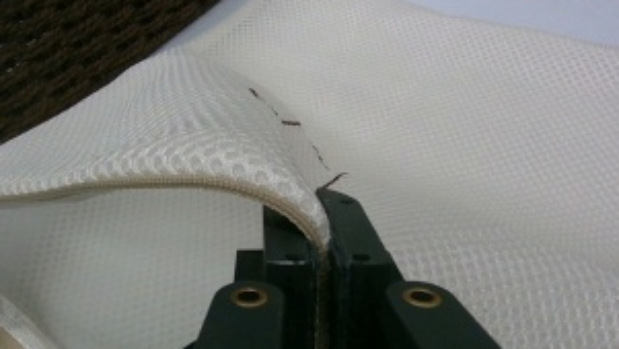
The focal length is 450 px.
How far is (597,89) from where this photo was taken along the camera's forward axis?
252 millimetres

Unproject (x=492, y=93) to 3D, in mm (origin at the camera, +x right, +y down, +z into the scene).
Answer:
(99, -44, 257)

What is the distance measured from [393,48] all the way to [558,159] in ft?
0.385

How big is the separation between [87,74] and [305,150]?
0.469ft

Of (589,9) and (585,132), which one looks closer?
(585,132)

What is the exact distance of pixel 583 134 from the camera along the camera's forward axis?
0.765ft

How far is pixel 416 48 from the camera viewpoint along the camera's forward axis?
0.287 meters

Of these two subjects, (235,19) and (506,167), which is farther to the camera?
(235,19)

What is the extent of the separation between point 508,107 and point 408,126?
5.5 cm

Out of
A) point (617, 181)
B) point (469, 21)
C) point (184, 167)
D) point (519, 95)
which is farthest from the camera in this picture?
point (469, 21)

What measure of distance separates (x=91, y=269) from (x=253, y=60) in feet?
0.560

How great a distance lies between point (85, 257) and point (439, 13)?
0.851 feet

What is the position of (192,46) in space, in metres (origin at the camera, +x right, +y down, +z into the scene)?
(-0.081, -0.088, 0.306)

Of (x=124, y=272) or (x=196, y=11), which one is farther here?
(x=196, y=11)

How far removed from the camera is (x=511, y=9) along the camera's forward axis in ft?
1.083

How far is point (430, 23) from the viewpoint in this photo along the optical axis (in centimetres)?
29.9

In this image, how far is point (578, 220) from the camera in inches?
7.78

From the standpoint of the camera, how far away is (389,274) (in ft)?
0.262

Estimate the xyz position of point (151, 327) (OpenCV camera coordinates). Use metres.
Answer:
(-0.060, 0.058, 0.161)

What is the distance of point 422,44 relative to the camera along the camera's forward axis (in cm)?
28.9

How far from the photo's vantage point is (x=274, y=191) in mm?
91

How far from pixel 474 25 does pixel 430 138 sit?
0.331 ft

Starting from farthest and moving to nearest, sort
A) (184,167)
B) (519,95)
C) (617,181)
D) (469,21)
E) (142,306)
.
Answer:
(469,21)
(519,95)
(617,181)
(142,306)
(184,167)
